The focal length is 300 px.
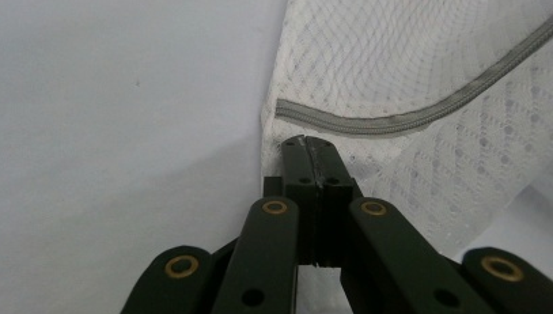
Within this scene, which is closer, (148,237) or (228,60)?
(148,237)

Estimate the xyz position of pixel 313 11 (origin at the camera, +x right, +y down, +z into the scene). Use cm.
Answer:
(1.5, -6.1, 12.3)

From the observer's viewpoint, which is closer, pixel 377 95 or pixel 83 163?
pixel 83 163

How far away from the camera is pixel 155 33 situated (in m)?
0.116

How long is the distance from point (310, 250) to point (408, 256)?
1.28 inches

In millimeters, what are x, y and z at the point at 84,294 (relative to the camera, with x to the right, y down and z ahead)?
(-56, 40, 85)

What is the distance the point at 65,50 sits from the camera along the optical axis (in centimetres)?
10.4

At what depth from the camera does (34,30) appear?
0.103 meters

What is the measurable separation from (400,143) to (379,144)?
13mm

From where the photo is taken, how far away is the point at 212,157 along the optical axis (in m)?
0.108

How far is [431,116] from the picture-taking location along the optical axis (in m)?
0.138

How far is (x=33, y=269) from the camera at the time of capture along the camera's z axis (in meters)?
0.083

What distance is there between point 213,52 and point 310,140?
5.7 cm

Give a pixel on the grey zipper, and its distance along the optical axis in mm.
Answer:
[409, 117], 135 mm

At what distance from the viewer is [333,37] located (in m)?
0.118

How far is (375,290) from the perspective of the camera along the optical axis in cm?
6.1

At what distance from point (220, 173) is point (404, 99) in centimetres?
9.0
